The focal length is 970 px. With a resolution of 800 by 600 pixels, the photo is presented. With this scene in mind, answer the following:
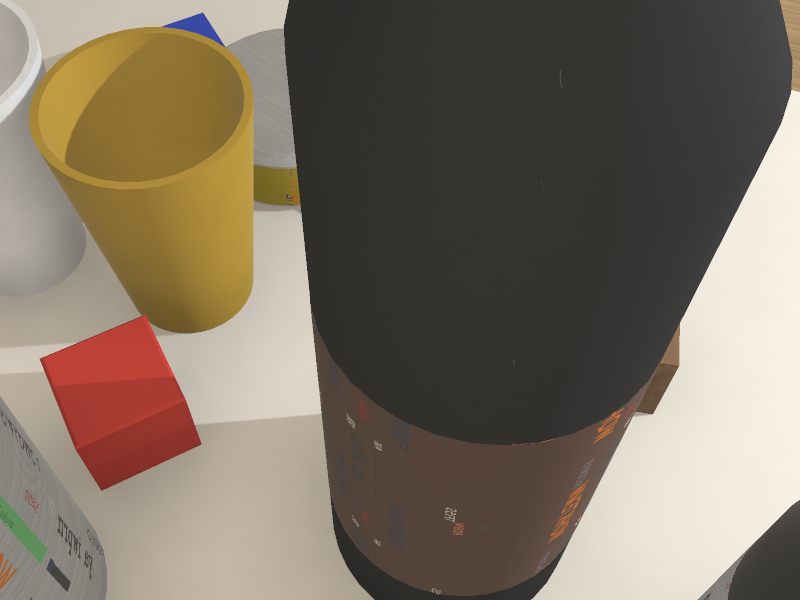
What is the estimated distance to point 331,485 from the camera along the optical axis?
0.310 metres

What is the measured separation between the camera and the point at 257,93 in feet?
1.413

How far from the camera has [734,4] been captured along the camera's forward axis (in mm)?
139

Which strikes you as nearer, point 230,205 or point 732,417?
point 230,205

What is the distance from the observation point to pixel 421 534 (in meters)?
0.267

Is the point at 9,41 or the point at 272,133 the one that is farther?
the point at 272,133

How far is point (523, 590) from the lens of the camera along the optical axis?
0.323m

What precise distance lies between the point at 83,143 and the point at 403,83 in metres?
0.247

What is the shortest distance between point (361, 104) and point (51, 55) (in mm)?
392

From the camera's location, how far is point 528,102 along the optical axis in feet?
0.449

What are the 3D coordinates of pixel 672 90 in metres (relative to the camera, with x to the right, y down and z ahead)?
(0.039, -0.030, 0.139)

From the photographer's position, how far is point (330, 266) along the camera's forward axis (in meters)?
0.189

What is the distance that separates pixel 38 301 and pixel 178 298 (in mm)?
76

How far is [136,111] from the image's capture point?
1.215ft

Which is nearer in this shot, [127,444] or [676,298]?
[676,298]

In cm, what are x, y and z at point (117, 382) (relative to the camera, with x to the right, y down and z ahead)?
(-10.0, 2.9, 34.6)

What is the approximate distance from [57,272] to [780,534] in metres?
0.306

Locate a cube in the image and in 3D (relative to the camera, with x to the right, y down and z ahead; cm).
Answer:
(121, 402), at (-9.8, 3.6, 34.2)
